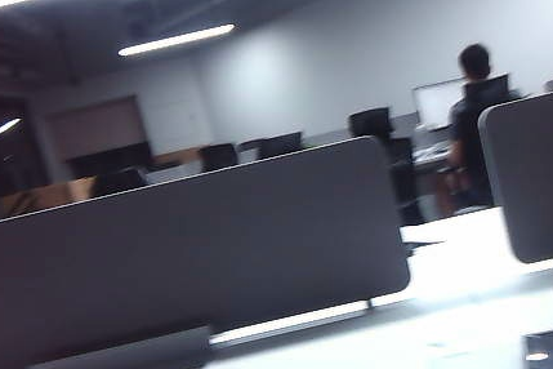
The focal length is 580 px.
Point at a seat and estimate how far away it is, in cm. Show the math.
Location: (218, 156)
Edge pixels: (202, 160), (237, 153)
Apparent span = √((237 − 202)² + (160 − 153)²) = 36 px
Actual span ≈ 21.4 cm
Distance from the camera = focal length × actual span / apparent span = 580 × 21.4 / 36 = 344.8 cm
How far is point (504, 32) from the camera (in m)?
5.024
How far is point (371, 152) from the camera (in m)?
1.149
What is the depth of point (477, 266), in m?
1.377
